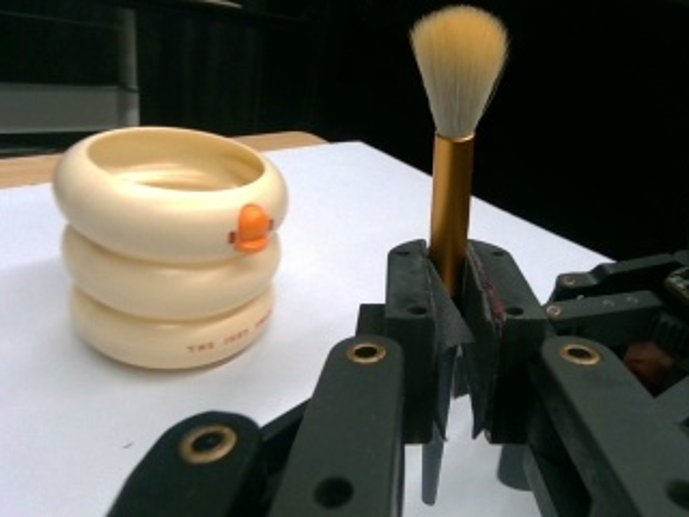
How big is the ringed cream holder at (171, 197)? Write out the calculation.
Physical size: about 12.7 cm
Edge pixels: (171, 128), (171, 367)
Size in pixels = 367 - 128 = 239 px
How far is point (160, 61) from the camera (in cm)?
183.1
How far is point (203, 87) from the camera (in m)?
2.108
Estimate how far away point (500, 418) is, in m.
0.082
